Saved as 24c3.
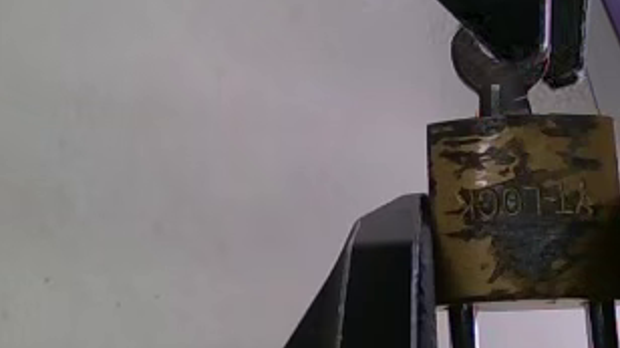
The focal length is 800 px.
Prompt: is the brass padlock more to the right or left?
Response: Right

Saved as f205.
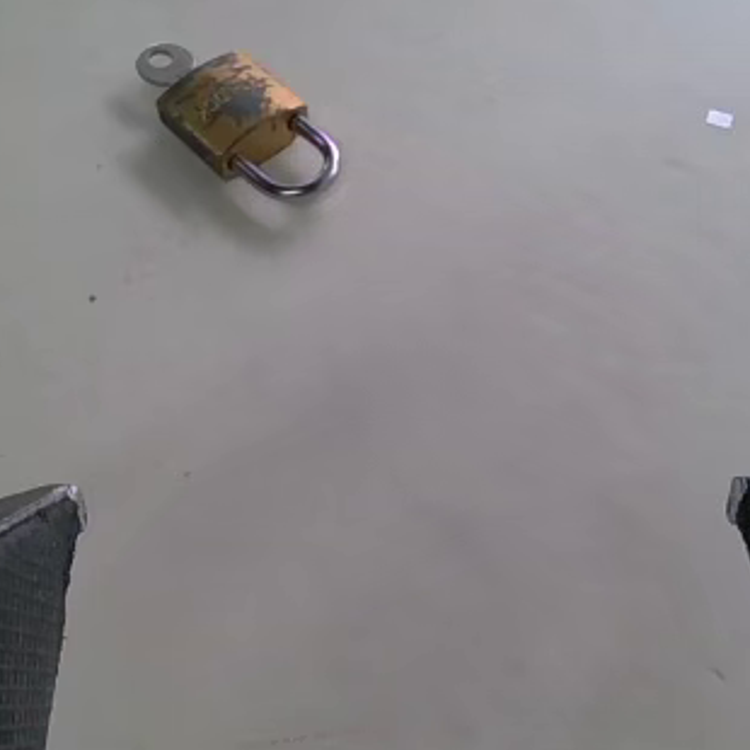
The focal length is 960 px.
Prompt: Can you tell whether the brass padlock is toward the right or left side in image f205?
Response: Left

